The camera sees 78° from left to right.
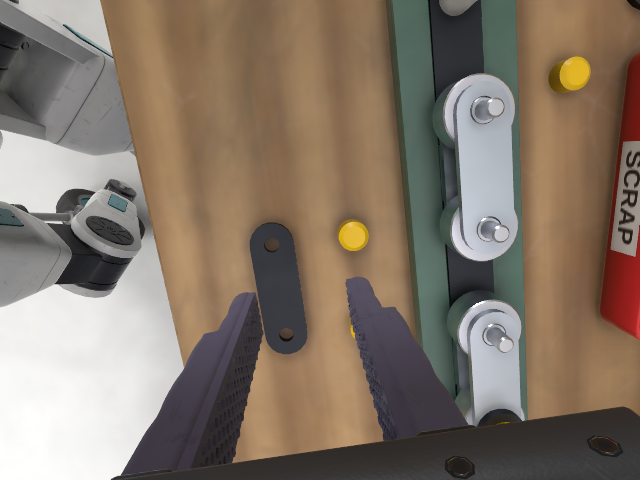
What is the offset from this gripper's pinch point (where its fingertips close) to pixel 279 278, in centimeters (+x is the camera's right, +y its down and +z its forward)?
(-1.8, -0.9, 5.4)

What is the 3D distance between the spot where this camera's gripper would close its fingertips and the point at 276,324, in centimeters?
6.8

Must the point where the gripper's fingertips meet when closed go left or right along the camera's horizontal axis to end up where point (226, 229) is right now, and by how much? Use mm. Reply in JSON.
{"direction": "left", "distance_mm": 53}

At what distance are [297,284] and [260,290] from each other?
0.082 ft

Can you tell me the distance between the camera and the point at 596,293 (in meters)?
0.278

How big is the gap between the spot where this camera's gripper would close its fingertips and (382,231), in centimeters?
8.5

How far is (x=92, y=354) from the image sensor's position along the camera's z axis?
1201mm

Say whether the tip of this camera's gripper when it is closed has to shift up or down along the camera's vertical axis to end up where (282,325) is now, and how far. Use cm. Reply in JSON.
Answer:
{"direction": "down", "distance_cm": 2.3}

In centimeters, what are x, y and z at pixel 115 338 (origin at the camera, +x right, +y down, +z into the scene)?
(-62.1, 29.9, 119.3)

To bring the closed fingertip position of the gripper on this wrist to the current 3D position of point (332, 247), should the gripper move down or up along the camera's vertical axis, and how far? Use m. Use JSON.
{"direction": "up", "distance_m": 0.030}

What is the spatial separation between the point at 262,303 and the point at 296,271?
0.032 metres

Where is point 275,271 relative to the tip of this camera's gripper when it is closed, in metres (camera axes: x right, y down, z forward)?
(-0.021, -0.014, 0.053)

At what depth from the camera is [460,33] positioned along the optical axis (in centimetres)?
22.3

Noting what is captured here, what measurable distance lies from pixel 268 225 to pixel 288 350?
0.289 ft

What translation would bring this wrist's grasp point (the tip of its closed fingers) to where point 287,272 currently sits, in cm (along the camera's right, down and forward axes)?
(-1.3, -1.3, 5.4)

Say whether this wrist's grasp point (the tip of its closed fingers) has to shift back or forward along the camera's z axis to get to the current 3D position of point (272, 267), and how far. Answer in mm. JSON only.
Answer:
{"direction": "forward", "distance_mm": 53}

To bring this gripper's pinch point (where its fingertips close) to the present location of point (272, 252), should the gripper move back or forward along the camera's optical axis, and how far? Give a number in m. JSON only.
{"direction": "forward", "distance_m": 0.051}

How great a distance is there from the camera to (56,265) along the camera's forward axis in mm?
587

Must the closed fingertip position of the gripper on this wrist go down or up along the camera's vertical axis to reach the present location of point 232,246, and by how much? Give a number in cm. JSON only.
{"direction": "up", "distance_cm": 3.0}

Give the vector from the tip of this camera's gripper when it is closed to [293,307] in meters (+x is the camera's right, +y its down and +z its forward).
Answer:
(-0.009, 0.011, 0.059)
